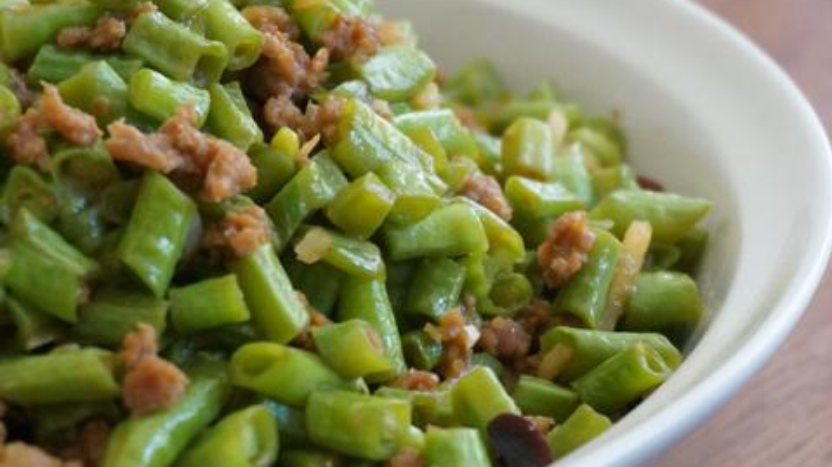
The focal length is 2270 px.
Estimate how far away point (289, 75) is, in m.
0.356
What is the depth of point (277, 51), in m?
0.353
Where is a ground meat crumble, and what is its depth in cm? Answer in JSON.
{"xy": [184, 155], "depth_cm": 33.0}
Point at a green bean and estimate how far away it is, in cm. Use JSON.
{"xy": [158, 440], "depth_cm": 30.9}
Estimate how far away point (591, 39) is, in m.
0.436
